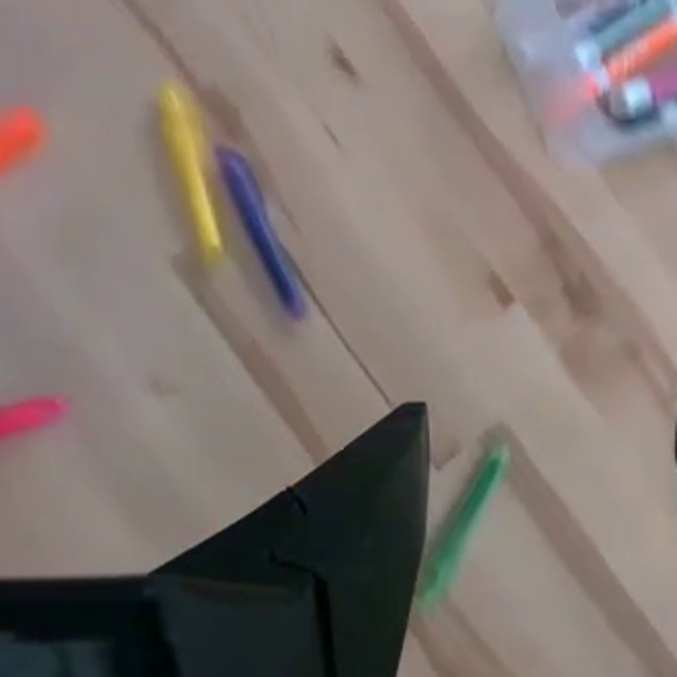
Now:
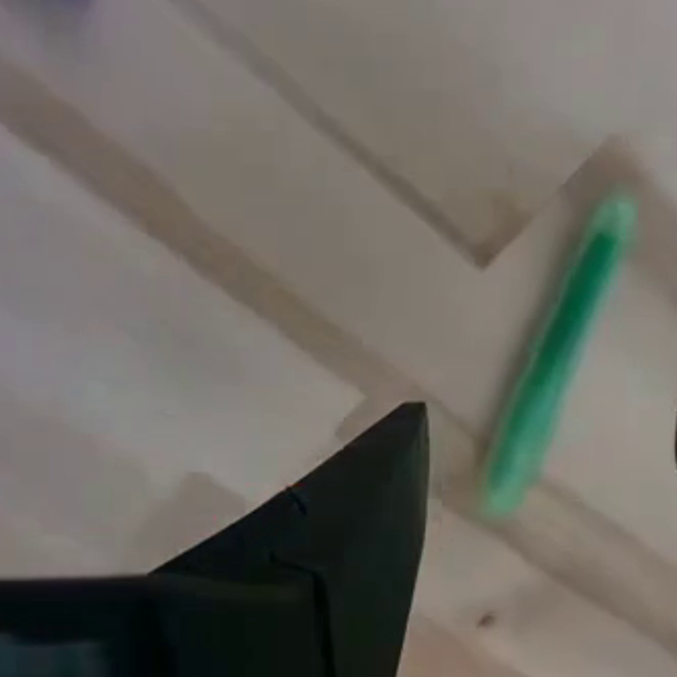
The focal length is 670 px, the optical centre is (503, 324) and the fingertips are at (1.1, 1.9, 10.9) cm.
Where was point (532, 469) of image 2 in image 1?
[447, 583]
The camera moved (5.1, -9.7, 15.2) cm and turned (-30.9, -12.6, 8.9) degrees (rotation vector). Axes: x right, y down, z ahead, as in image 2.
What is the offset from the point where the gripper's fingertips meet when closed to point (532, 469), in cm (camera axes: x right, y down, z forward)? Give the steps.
In image 1: (447, 583)
Lens distortion: small
Without the rotation = (447, 583) rotated by (30.9, 12.6, -8.9) degrees = (608, 203)
Parallax in y = 203 − 469 = -266 px
Pixels from centre = 203 − 324 = -121 px
Depth = (focal length × move down − pixels from centre × move ahead) ÷ parallax = (670 × (-9.7) − (-121) × 15.2) ÷ (-266) = (-6499 − (-1839.2)) ÷ (-266) = -4659.8 ÷ (-266) = 17.5 cm
Right of the camera = (x − centre x) × depth ÷ focal length = (532 − 503) × 17.5 ÷ 670 = 0.8 cm
Down from the camera = (y − centre y) × depth ÷ focal length = (469 − 324) × 17.5 ÷ 670 = 3.8 cm
Offset = (right, down, depth) − fingertips = (0.8, 3.8, 17.5) − (1.1, 1.9, 10.9) = (-0.3, 1.9, 6.6) cm
Between the fingers? no
